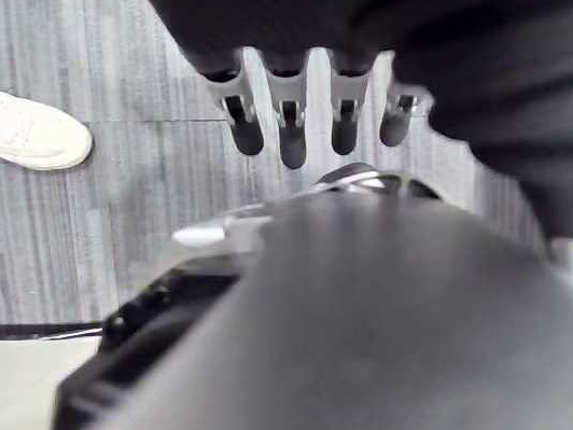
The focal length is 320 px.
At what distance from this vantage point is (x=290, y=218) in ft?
0.513

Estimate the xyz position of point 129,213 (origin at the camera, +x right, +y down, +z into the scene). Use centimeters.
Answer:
(-25.8, -0.3, 57.4)

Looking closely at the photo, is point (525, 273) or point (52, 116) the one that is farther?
point (52, 116)

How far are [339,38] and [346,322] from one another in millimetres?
63

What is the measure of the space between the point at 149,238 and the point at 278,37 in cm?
55.5

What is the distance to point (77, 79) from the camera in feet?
1.814

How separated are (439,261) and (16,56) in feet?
2.321

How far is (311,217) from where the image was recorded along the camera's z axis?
145mm

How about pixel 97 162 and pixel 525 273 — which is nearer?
pixel 525 273

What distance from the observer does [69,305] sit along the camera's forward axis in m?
0.585

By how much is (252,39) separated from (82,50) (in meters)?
0.602

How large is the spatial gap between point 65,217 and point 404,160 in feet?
1.914

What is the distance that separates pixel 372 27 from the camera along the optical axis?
0.205 feet

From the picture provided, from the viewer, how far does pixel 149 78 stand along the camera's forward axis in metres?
0.555

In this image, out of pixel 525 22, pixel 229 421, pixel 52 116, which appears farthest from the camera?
pixel 52 116

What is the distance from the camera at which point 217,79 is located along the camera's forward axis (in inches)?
4.60

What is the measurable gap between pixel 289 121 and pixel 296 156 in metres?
0.037

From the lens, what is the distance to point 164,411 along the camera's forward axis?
79 millimetres

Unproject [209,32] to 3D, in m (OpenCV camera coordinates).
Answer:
(-0.019, -0.045, 0.082)

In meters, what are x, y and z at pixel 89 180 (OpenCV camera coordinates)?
(-0.318, -0.057, 0.568)

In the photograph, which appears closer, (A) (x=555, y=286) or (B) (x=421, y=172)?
(A) (x=555, y=286)

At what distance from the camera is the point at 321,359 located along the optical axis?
0.205 feet

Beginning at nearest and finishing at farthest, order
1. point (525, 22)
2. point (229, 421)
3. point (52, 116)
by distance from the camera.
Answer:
point (525, 22)
point (229, 421)
point (52, 116)
